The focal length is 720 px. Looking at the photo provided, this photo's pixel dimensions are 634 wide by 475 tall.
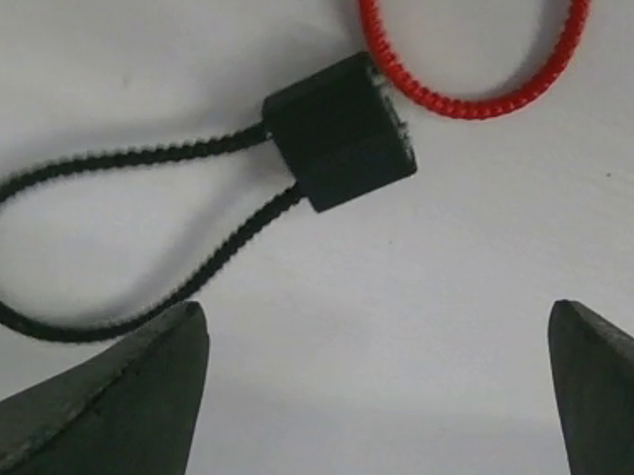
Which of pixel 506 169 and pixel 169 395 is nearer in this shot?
pixel 169 395

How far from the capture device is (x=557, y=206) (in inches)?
8.77

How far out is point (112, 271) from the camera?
23.0 cm

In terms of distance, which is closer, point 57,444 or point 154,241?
point 57,444

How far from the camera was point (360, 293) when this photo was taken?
0.239m

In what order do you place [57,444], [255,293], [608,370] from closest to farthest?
[57,444]
[608,370]
[255,293]

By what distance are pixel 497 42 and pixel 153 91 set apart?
0.094 metres

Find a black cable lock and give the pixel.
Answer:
(340, 127)

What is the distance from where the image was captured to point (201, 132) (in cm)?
20.5

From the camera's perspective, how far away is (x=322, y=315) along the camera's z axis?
0.798 feet

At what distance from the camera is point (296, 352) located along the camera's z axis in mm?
252

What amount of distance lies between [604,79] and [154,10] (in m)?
0.125

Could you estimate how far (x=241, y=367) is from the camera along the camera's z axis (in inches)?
10.01

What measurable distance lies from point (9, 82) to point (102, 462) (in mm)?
131

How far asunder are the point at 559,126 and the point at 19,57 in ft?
0.490

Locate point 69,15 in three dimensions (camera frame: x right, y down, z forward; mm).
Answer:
(-61, -56, 186)

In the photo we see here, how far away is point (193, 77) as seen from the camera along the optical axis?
7.71 inches

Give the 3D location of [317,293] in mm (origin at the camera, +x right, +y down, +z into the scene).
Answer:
(1, 18, 238)
